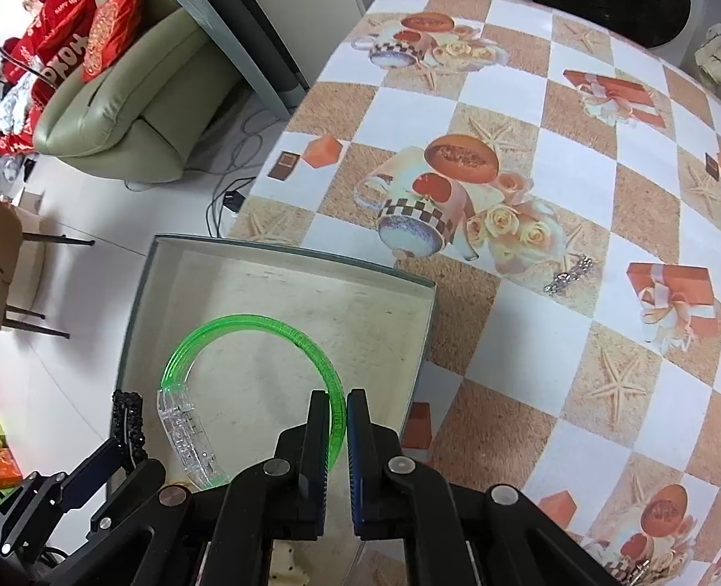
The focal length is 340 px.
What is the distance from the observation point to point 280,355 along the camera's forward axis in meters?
0.211

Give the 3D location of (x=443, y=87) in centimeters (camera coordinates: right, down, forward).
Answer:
(7.0, -16.6, 23.0)

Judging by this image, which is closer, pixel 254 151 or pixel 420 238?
pixel 420 238

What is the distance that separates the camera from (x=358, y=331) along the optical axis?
0.204 meters

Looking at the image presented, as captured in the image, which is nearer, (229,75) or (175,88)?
(175,88)

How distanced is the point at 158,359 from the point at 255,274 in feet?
0.368

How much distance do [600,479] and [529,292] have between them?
0.131m

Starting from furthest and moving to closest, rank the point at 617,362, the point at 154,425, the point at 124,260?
the point at 124,260 > the point at 154,425 > the point at 617,362

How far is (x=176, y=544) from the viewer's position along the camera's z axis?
4.4 centimetres

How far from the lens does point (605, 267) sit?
0.177 meters

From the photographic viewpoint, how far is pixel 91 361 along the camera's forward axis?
1.018m

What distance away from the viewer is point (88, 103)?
22.89 inches

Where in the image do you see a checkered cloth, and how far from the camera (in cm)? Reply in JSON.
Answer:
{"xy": [563, 217], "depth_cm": 19.0}

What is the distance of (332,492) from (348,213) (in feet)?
0.599

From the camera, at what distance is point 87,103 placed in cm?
58.7

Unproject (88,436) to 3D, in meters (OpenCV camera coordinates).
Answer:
(-1.117, 0.575, 0.959)

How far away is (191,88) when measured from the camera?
70.9cm

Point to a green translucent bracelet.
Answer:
(256, 326)

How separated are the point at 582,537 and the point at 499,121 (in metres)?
0.295
